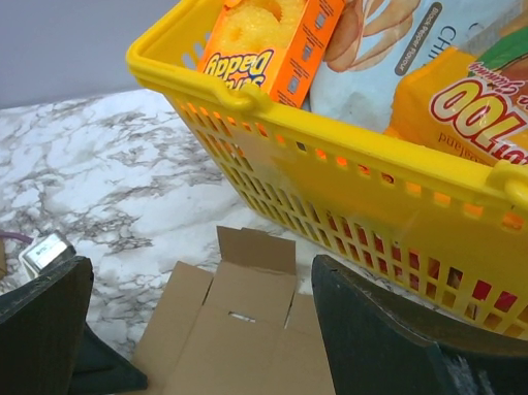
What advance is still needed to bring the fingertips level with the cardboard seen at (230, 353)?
about 7.3 cm
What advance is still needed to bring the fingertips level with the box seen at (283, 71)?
about 19.9 cm
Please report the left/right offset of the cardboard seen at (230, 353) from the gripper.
right 2.1 cm
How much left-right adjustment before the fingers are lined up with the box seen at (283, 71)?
right 5.9 cm
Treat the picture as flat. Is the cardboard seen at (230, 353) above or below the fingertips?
below
